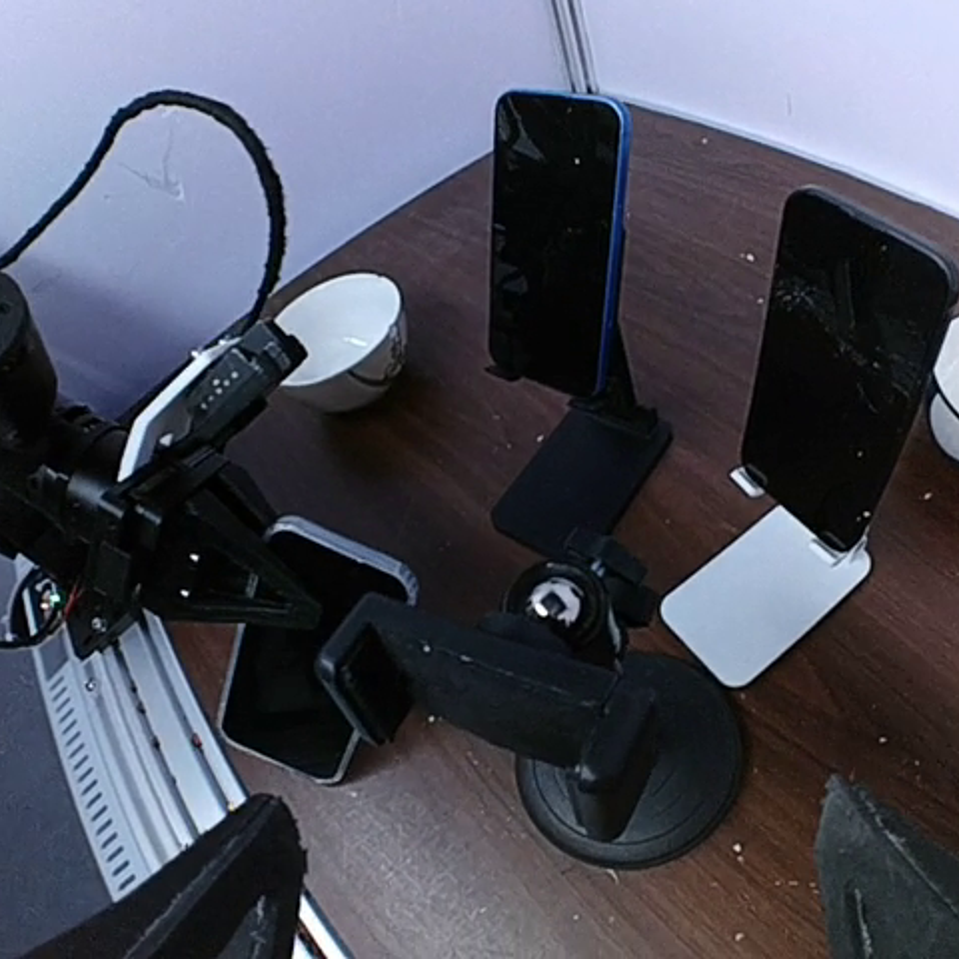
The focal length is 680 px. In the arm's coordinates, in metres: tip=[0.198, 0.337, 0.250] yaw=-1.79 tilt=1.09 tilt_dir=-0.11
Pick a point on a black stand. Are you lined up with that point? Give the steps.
Black stand: at (592, 464)
Where the gripper would land if it went straight down: (662, 894)
Offset right in the image: about -0.021 m
Offset up in the image: about 0.251 m
Image right, in the arm's axes = (cos(yaw), sin(yaw)) = (cos(-1.79), sin(-1.79)) = (-0.217, -0.976)
Image up, in the arm's axes = (-sin(yaw), cos(yaw)) = (0.976, -0.217)
Move = offset right * image right + offset up * image up = -0.021 * (-0.217, -0.976) + 0.251 * (0.976, -0.217) = (0.250, -0.034) m
Goal = tip + move = (0.198, 0.337) + (0.250, -0.034) = (0.448, 0.303) m
Distance to move = sqrt(0.250^2 + (-0.034)^2) = 0.252 m
Lined up (within 0.02 m)? 0.252 >= 0.02, so no
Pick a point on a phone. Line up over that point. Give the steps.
Phone: at (562, 144)
Where the gripper would land if it went straight down: (662, 894)
Offset right in the image: about 0.002 m
Offset up in the image: about 0.271 m
Image right, in the arm's axes = (cos(yaw), sin(yaw)) = (cos(-1.79), sin(-1.79)) = (-0.217, -0.976)
Image up, in the arm's axes = (-sin(yaw), cos(yaw)) = (0.976, -0.217)
Move = offset right * image right + offset up * image up = 0.002 * (-0.217, -0.976) + 0.271 * (0.976, -0.217) = (0.264, -0.061) m
Goal = tip + move = (0.198, 0.337) + (0.264, -0.061) = (0.462, 0.276) m
Distance to move = sqrt(0.264^2 + (-0.061)^2) = 0.271 m
Lined up before the move (within 0.02 m)? 0.271 >= 0.02, so no
